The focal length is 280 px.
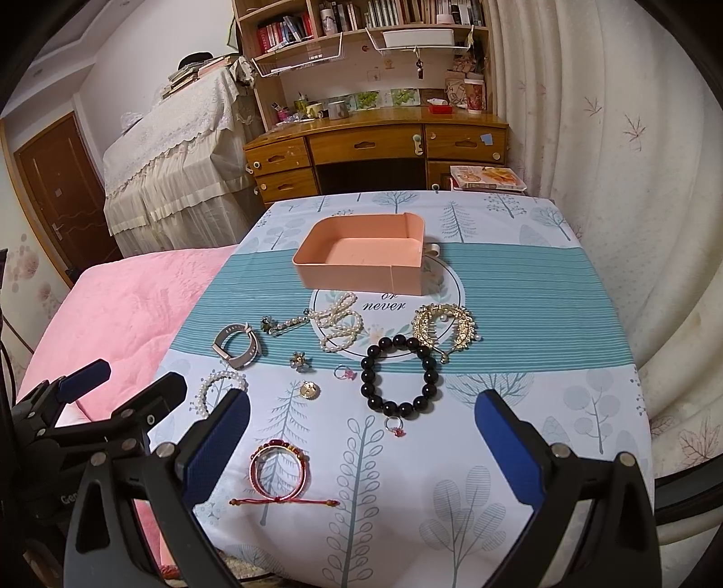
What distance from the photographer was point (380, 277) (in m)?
0.343

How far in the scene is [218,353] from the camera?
31.1 centimetres

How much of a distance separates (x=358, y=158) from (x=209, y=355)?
1.026 meters

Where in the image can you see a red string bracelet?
[277,470]

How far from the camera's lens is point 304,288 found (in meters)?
0.398

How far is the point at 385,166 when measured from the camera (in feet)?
4.048

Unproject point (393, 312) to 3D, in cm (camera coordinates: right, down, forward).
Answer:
(3.8, 0.2, 33.8)

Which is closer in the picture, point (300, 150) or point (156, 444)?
point (156, 444)

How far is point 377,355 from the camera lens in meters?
0.291

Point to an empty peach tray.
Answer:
[361, 260]

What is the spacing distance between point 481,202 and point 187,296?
0.765 metres

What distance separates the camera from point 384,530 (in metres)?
0.180

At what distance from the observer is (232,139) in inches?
43.16

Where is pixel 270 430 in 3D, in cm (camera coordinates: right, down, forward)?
(-9.6, 12.5, 25.9)

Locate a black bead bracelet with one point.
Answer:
(400,375)

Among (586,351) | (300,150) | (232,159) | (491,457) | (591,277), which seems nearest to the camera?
(491,457)

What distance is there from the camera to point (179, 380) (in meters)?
0.127

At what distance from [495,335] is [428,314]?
84 mm

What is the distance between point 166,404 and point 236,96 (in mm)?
1528
